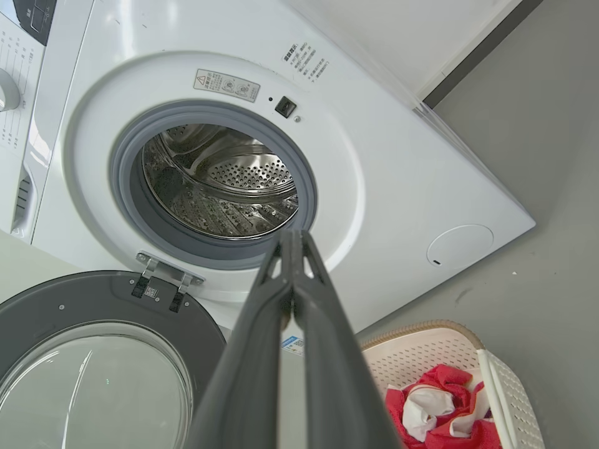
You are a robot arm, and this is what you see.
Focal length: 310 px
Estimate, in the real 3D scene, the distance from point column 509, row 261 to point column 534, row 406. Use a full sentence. The distance separating point column 509, row 261 and point column 534, row 406 is roughly 238 mm.
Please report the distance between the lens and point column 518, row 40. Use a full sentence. Point column 518, row 40 appears at a camera distance of 802 mm.
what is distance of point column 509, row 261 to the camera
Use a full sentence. In this image, the depth of point column 509, row 261 is roughly 572 mm.
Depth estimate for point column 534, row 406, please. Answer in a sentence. The distance between the camera and point column 534, row 406 comes out to 441 mm.
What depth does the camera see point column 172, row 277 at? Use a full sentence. Along the camera's viewing axis, point column 172, row 277 is 615 mm out.
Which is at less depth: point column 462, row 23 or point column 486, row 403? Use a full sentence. Between point column 462, row 23 and point column 486, row 403, the one that comes first in depth is point column 486, row 403.
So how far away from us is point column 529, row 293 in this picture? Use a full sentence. The z-distance from the camera to point column 529, row 293 is 519 mm.
